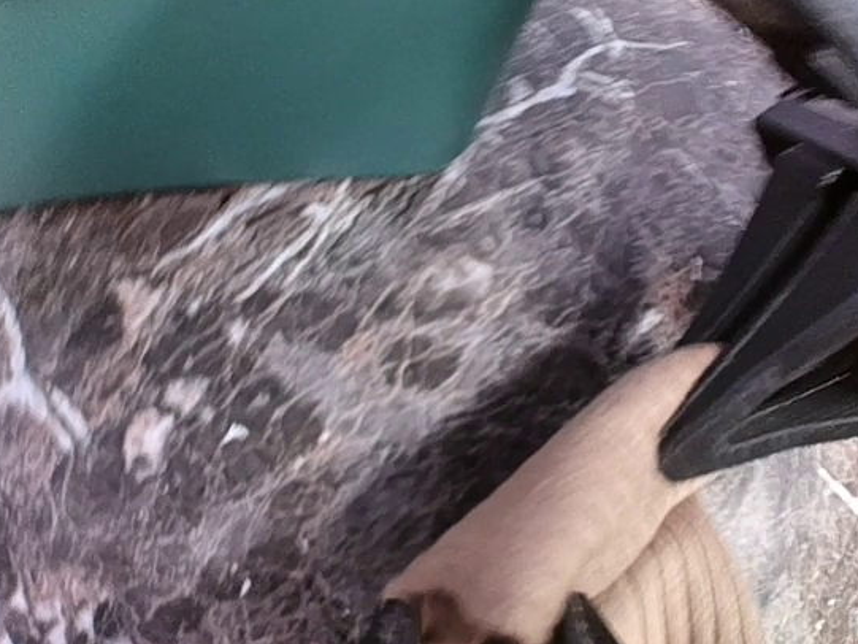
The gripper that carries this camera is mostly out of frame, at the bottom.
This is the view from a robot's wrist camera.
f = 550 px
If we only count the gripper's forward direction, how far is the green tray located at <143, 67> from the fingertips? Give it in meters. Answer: approx. 0.037 meters
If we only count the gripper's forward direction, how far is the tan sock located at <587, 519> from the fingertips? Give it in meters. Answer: approx. 0.014 meters
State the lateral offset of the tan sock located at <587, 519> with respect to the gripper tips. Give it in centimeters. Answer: right by 2.0 centimeters
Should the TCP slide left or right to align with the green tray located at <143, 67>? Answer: left
